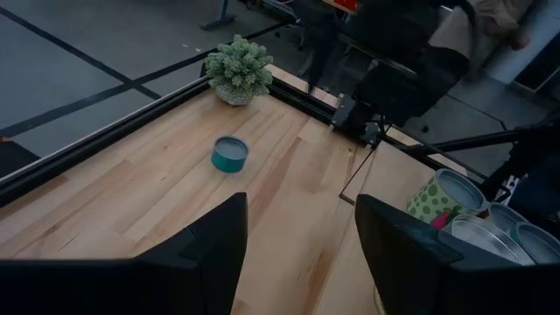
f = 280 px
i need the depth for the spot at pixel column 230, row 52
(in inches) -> I'd estimate 23.9 inches.
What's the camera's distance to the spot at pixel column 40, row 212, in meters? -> Estimated at 0.351 meters.
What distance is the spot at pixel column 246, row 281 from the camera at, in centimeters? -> The depth is 37.7 centimeters.
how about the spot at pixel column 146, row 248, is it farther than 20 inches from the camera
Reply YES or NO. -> NO
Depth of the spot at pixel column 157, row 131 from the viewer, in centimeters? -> 53.1 centimeters, roughly.
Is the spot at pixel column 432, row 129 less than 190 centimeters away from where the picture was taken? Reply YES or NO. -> NO
